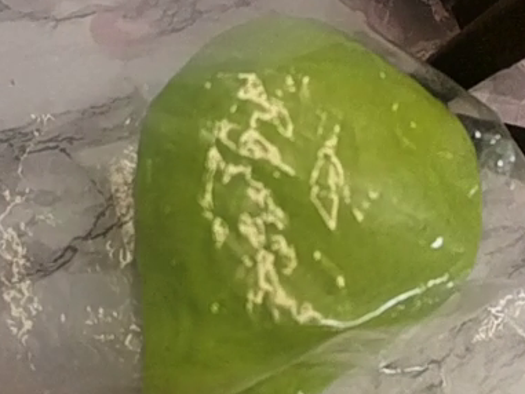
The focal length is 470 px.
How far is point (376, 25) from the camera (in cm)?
17.1
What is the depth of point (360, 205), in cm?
7.1
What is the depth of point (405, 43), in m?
0.173
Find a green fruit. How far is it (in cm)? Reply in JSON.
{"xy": [306, 186], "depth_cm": 7.1}
